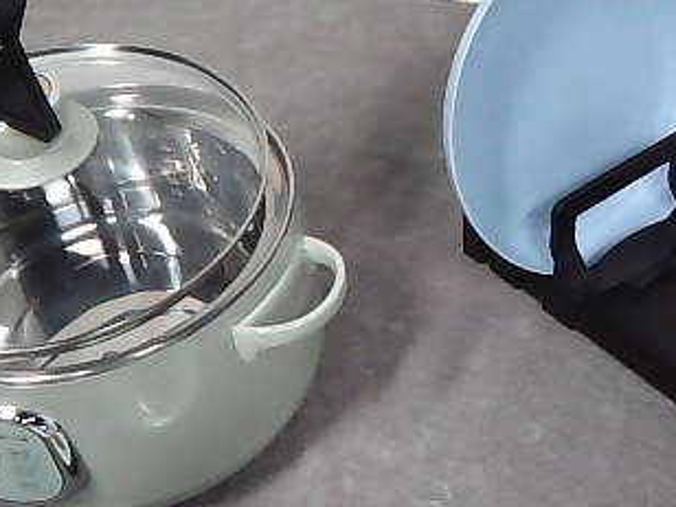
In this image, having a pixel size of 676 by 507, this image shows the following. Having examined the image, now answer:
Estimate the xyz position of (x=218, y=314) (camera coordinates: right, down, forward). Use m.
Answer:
(-0.056, 0.029, 0.465)

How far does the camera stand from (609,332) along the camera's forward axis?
23.24 inches

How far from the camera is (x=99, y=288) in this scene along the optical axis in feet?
2.081

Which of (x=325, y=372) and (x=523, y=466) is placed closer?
(x=523, y=466)

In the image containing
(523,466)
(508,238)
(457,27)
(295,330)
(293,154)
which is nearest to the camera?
(295,330)

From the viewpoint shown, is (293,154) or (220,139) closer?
(220,139)

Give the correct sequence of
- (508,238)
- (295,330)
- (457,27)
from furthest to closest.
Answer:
(457,27)
(508,238)
(295,330)

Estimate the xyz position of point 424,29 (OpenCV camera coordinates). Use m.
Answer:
(0.072, -0.189, 0.870)

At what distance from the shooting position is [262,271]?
484mm

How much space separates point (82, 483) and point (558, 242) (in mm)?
303

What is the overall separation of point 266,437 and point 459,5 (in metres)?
0.499

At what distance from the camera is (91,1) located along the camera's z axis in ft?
3.220

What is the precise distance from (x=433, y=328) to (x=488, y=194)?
90 mm

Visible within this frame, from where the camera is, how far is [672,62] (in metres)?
0.636

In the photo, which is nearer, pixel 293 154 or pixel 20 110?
pixel 20 110

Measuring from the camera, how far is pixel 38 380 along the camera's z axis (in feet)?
1.445

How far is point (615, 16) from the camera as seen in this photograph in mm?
612

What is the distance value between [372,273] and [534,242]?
0.107m

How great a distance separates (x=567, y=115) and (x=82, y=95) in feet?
0.944

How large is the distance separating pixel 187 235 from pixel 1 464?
20.1 centimetres

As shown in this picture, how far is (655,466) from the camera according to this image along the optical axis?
53.7 cm

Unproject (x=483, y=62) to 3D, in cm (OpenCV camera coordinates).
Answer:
(7.8, -10.3, 56.2)

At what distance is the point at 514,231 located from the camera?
61.0cm
